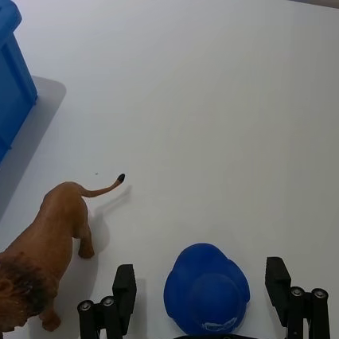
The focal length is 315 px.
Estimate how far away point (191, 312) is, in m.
0.152
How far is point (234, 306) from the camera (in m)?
0.149
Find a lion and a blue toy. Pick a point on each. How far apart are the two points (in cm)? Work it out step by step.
Lion: pixel (41, 254), depth ≈ 14.3 cm
Blue toy: pixel (207, 296), depth ≈ 15.0 cm
Gap in the image plane ≈ 7.9 cm
Depth gap = 15.0 - 14.3 = 0.7 cm
Straight-line distance = √(gap in the image plane² + depth gap²) = √(7.9² + 0.7²) = 7.9 cm
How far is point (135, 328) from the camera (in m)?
0.176
